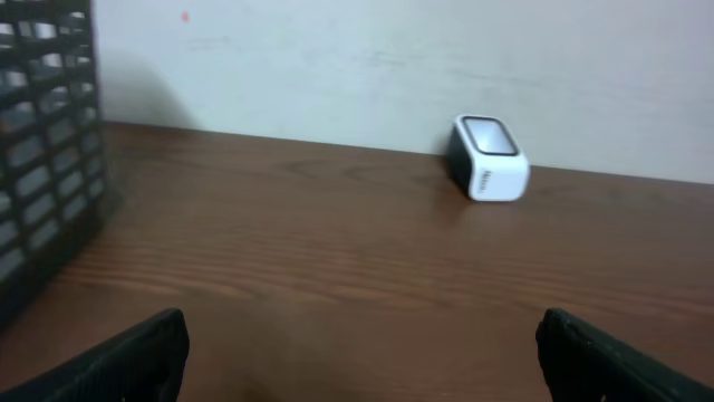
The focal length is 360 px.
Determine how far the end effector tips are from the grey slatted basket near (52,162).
29.0 centimeters
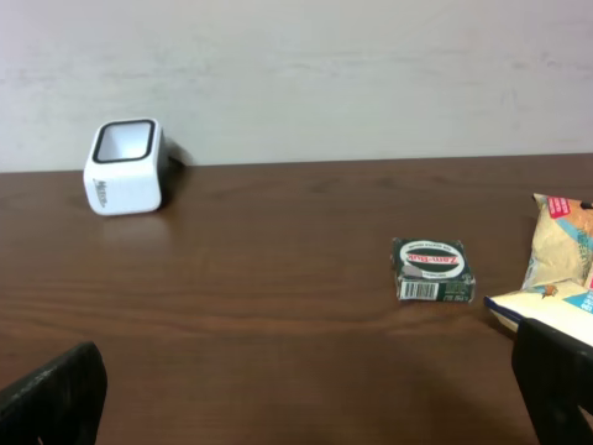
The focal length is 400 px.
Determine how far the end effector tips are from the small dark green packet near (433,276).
27.0 centimeters
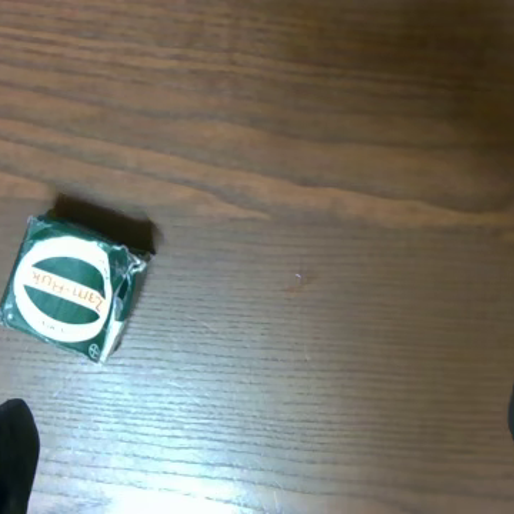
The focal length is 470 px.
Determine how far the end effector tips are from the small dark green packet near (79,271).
17.3 centimeters
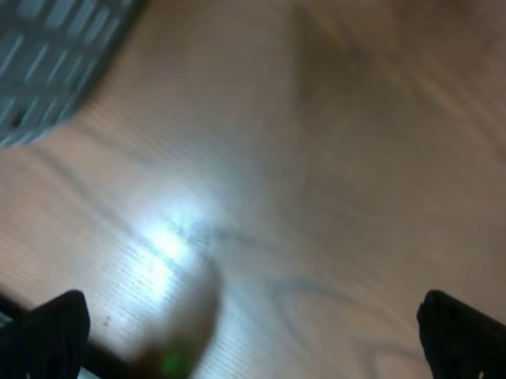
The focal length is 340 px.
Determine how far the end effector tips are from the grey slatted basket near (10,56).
17.9 centimeters
